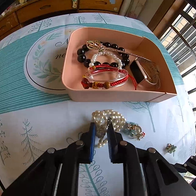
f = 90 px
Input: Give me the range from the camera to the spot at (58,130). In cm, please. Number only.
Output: 11.9
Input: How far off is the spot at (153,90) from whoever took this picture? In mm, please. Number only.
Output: 157
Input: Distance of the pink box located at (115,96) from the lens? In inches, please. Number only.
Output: 4.7
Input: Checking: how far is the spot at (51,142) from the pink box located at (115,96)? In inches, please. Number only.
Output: 4.5
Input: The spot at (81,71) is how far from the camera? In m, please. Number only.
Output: 0.149
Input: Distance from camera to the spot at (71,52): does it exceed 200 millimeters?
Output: no
